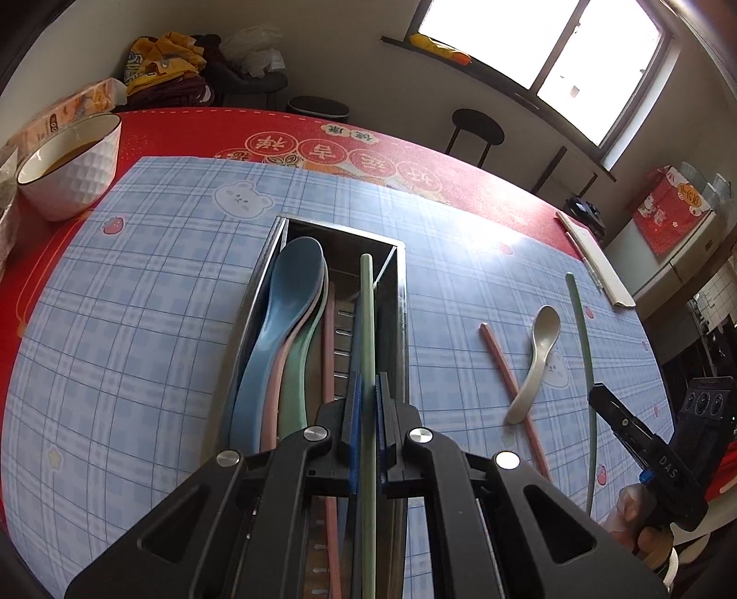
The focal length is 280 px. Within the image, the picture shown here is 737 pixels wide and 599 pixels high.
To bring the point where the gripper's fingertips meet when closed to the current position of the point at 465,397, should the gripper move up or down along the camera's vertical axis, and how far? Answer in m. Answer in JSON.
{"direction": "down", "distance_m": 0.034}

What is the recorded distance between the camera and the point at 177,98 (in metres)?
0.408

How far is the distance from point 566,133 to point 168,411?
5.593ft

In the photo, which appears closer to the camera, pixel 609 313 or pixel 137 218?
pixel 137 218

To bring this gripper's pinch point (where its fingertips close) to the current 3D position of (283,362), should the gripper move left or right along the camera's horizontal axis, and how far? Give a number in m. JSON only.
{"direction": "left", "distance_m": 0.045}

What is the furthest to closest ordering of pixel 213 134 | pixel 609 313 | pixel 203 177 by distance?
1. pixel 609 313
2. pixel 213 134
3. pixel 203 177

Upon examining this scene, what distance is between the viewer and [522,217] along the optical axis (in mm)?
433

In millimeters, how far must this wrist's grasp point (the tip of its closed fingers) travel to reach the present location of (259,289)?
77

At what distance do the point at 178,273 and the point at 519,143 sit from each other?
146.9 centimetres

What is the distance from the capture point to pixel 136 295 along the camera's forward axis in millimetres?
159

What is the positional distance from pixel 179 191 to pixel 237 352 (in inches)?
8.46

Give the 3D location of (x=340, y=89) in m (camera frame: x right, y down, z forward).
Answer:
(-0.102, -0.860, 0.882)

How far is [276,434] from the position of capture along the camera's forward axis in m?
0.133

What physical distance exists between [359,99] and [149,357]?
46.21 inches

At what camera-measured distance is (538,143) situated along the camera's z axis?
105.2cm

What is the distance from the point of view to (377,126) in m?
1.025

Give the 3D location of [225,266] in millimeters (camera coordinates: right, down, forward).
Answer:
(-109, -31, 198)

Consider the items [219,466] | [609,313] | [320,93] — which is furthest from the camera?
[320,93]

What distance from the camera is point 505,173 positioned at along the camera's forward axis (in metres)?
1.209

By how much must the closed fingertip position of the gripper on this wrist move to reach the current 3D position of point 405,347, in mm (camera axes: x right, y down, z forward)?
(22, -12, 27)

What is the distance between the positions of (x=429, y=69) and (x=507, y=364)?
1.162 meters

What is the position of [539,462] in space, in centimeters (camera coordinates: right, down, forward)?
(14.5, 13.1, 17.9)

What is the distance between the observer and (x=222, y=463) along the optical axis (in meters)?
0.062

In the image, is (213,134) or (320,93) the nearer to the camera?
(213,134)

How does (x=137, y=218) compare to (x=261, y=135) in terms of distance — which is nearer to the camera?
(x=137, y=218)

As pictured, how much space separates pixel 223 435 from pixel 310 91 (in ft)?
3.949

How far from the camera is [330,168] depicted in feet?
1.053
